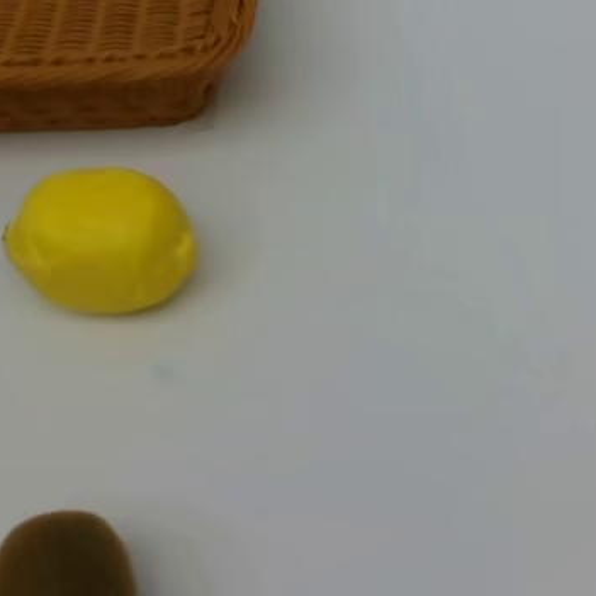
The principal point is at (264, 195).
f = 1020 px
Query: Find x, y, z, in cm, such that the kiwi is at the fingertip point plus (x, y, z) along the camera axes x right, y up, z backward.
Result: [-7.2, -9.0, -22.6]
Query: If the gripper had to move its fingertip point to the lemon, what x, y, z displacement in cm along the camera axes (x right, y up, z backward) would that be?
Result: [-7.4, 1.1, -31.5]
